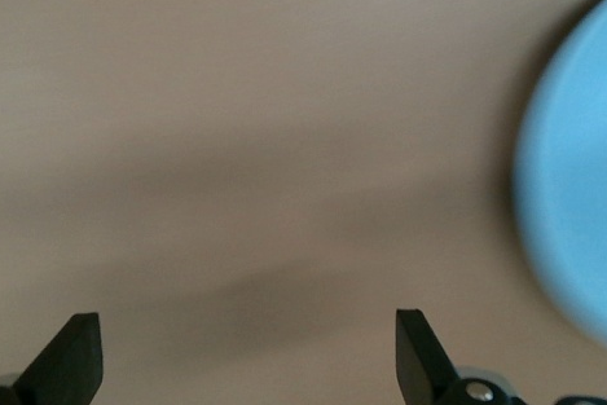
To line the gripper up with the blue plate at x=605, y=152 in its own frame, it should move 16.6 centimetres to the right and 4.4 centimetres up.
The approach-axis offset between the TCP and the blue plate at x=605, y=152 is 7.7 centimetres.
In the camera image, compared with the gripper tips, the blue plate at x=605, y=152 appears higher.
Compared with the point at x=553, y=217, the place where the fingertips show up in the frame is lower.
